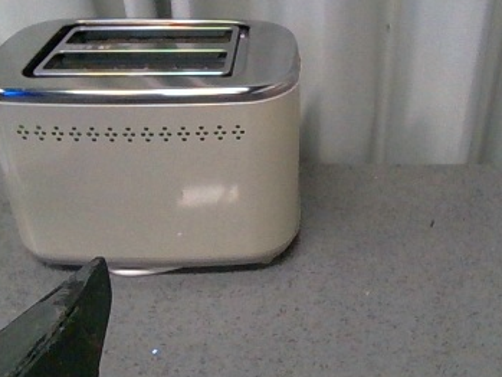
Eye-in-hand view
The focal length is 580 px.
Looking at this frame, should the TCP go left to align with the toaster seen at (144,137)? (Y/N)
Y.

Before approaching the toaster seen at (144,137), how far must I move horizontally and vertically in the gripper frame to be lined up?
It's 114 millimeters left and 136 millimeters down.

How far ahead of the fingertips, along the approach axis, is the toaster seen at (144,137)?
About 291 millimeters, forward only.

